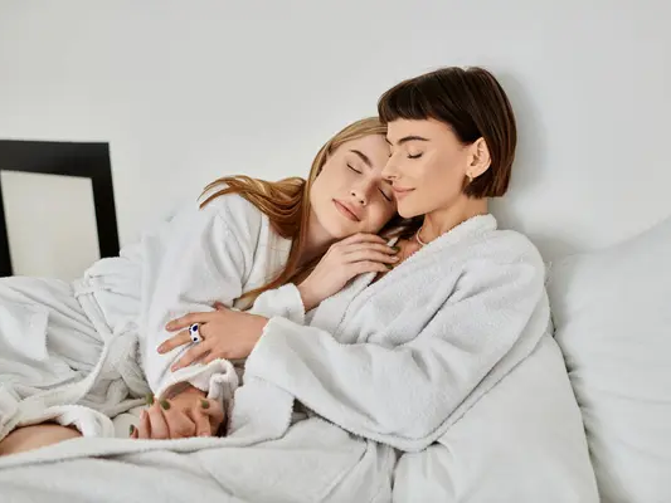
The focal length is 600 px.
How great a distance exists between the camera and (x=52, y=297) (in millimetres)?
1251

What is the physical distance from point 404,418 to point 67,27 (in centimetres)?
149

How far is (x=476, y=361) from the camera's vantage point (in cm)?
84

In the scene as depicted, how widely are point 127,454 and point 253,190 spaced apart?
566 mm

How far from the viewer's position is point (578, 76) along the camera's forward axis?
3.16 feet

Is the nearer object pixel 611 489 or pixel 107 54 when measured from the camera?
pixel 611 489

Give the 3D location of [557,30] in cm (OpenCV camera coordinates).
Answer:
(36, -36, 97)

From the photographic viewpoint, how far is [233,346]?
99cm

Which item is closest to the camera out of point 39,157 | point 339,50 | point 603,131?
point 603,131

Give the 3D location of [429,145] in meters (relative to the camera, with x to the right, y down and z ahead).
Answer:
(0.16, -0.17, 0.99)

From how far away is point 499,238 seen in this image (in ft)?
3.15

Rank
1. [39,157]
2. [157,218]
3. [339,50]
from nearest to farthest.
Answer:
[339,50] < [157,218] < [39,157]

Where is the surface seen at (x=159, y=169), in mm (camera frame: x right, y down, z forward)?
(-450, -211, 1543)

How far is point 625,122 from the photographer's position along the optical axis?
94 centimetres

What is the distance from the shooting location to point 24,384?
3.37 ft

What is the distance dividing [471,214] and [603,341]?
30cm

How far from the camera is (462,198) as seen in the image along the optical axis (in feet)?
3.35

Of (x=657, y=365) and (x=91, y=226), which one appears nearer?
(x=657, y=365)

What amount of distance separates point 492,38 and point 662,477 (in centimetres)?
72

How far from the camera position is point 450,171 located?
0.99m

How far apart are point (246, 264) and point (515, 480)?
1.99ft

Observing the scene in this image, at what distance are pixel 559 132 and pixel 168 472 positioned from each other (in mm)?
784

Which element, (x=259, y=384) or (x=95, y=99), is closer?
(x=259, y=384)
